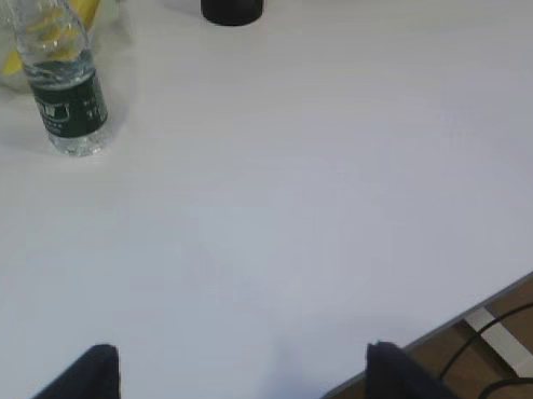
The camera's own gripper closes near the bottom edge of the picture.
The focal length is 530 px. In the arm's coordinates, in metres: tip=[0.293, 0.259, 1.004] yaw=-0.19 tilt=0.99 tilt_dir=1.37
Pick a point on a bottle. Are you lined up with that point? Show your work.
Bottle: pixel (52, 38)
Going straight down, the gripper lands: below the image
Offset right in the image ≈ -0.147 m
Offset up in the image ≈ 0.333 m
Image right, in the arm's axes = (cos(yaw), sin(yaw)) = (cos(-0.19), sin(-0.19)) = (0.982, -0.189)
Image up, in the arm's axes = (-sin(yaw), cos(yaw)) = (0.189, 0.982)
Move = offset right × image right + offset up × image up = -0.147 × (0.982, -0.189) + 0.333 × (0.189, 0.982) = (-0.081, 0.355) m
New position = tip + move = (0.293, 0.259) + (-0.081, 0.355) = (0.212, 0.614) m
Length of the move = √((-0.081)² + 0.355²) = 0.364 m
Lined up (within 0.02 m)? 0.364 ≥ 0.02, so no
